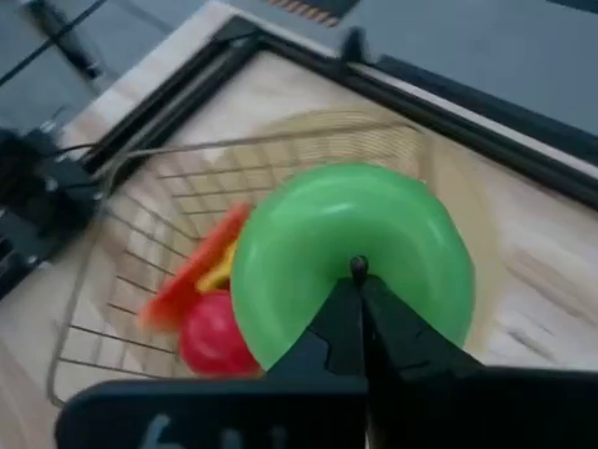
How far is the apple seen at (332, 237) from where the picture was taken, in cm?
About 11.6cm.
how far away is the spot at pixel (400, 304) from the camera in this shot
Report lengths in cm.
About 8.7cm.
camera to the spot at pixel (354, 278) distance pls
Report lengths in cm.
About 10.6cm.
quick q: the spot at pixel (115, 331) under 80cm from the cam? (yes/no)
Yes.
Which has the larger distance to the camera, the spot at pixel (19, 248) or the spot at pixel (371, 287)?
The spot at pixel (19, 248).
